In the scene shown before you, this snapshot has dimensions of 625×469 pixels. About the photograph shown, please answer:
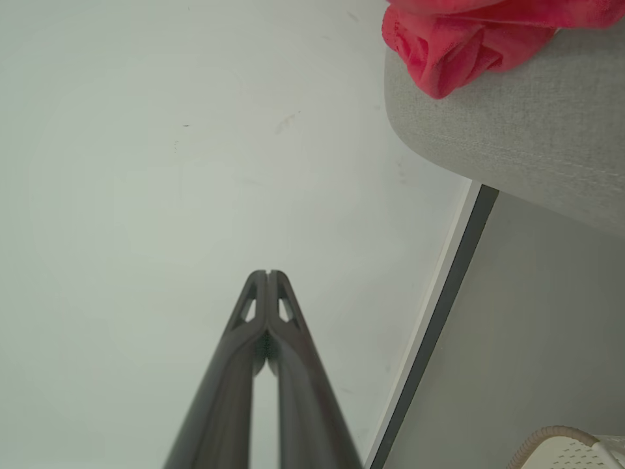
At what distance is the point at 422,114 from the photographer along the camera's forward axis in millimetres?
328

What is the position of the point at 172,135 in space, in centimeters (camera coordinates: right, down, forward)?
(-23.8, -16.7, 51.8)

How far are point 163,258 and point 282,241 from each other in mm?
239

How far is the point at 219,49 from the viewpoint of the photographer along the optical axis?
489 millimetres

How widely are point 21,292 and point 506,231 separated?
0.974 metres

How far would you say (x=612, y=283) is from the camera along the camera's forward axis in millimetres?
459

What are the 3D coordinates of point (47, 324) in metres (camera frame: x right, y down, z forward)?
(-0.574, 0.193, 0.592)

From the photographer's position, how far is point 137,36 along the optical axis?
18.08 inches

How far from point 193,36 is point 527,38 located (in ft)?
1.512

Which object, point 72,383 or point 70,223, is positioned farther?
point 72,383

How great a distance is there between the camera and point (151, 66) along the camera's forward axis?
0.476m

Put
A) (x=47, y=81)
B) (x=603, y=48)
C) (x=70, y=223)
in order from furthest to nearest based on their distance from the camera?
(x=70, y=223) → (x=47, y=81) → (x=603, y=48)

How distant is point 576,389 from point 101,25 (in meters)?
0.883

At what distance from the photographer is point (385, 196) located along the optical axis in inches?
24.89

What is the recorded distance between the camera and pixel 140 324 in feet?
2.080

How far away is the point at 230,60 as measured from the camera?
1.635 feet

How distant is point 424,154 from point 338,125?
0.727 ft

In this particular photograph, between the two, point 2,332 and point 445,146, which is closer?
point 445,146

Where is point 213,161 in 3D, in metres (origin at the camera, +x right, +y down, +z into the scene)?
(-0.176, -0.128, 0.546)

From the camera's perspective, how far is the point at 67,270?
0.562 meters

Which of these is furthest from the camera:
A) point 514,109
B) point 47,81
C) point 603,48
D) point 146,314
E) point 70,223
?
point 146,314

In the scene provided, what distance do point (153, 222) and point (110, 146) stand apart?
0.147m

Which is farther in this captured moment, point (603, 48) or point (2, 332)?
point (2, 332)
